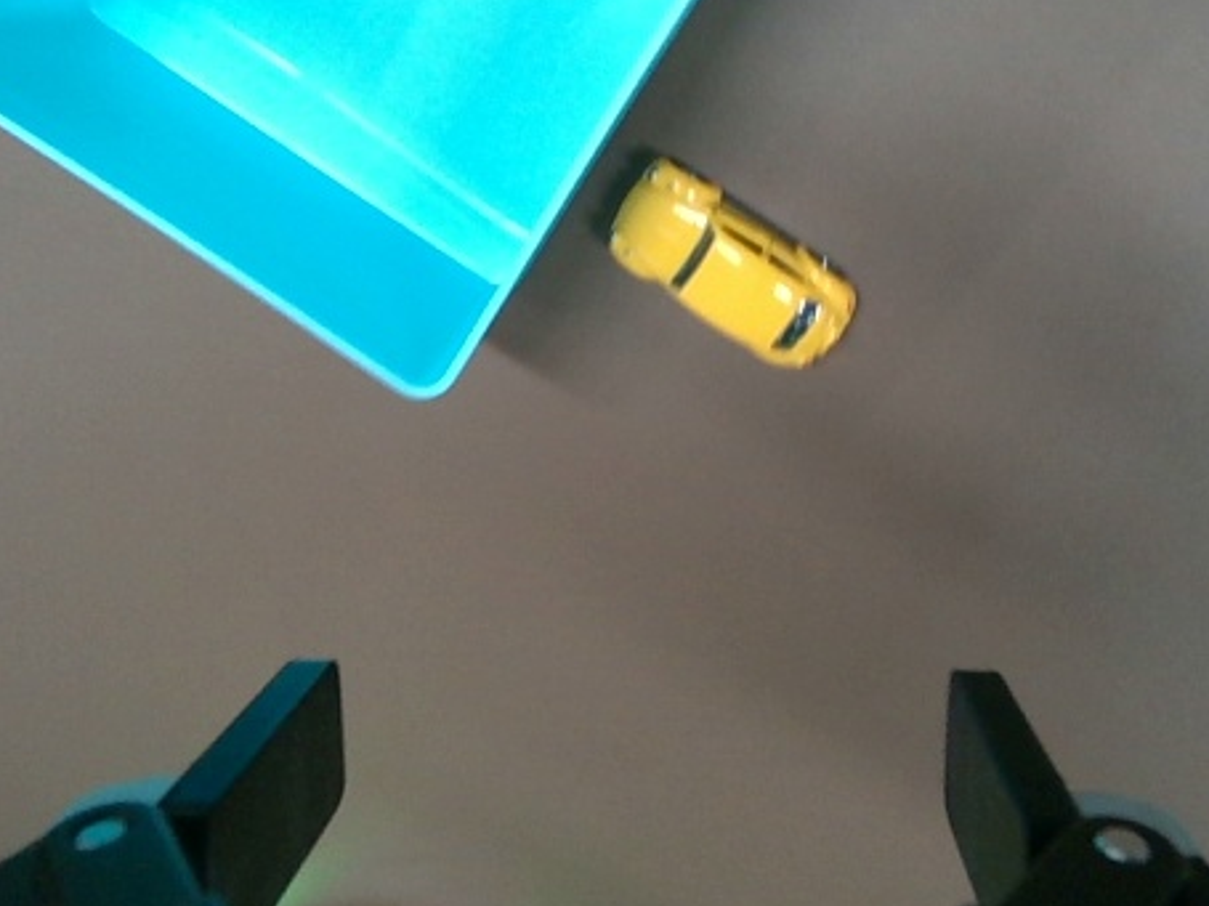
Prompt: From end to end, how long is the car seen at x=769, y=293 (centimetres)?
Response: In the real world, the longest dimension of the car seen at x=769, y=293 is about 10.7 centimetres.

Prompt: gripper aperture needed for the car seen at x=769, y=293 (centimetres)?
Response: The breadth of the car seen at x=769, y=293 is about 4.8 centimetres.

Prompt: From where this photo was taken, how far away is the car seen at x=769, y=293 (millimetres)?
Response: The range from the camera to the car seen at x=769, y=293 is 414 millimetres.

